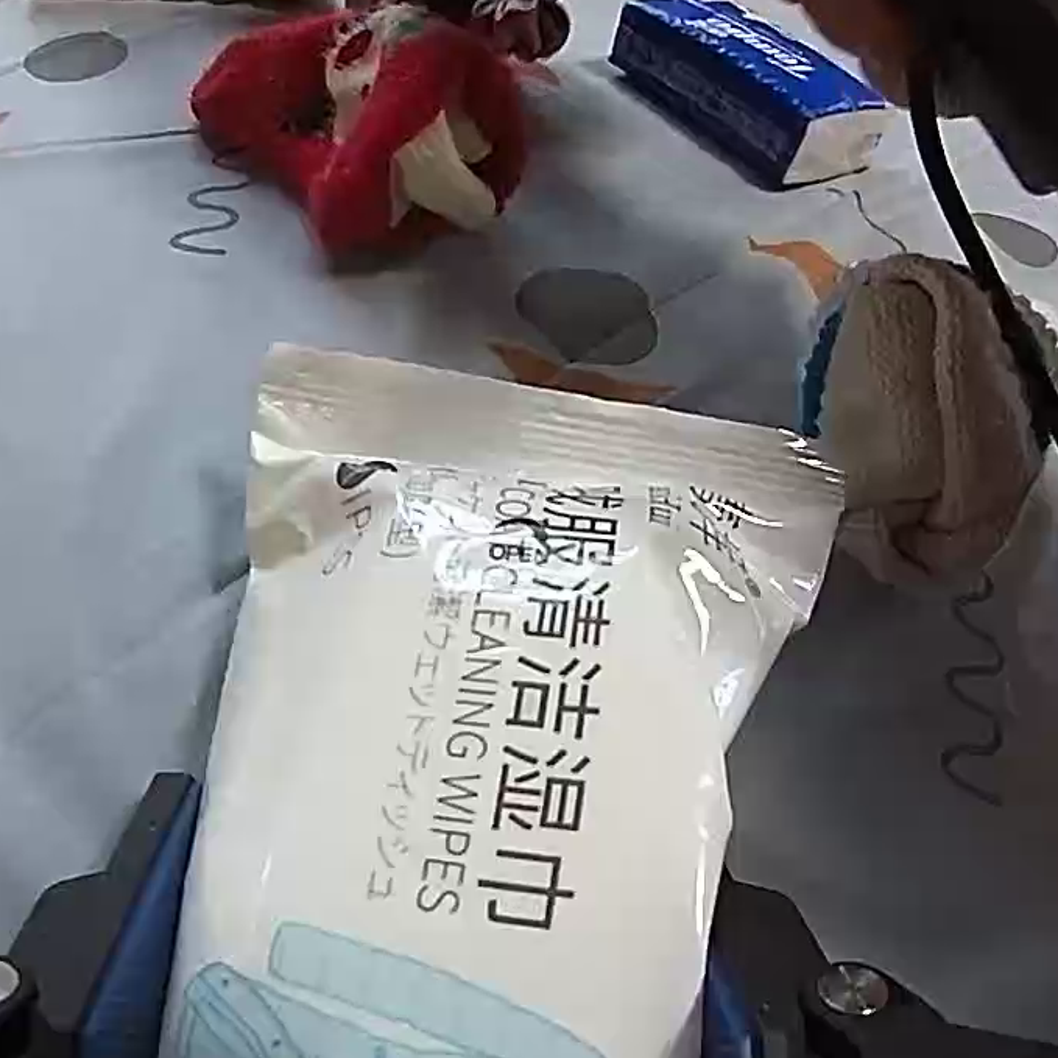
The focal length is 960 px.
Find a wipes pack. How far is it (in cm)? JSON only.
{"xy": [519, 610], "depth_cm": 10.5}
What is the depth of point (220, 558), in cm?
15.0
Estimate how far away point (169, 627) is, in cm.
14.1
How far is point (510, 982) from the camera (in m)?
0.081
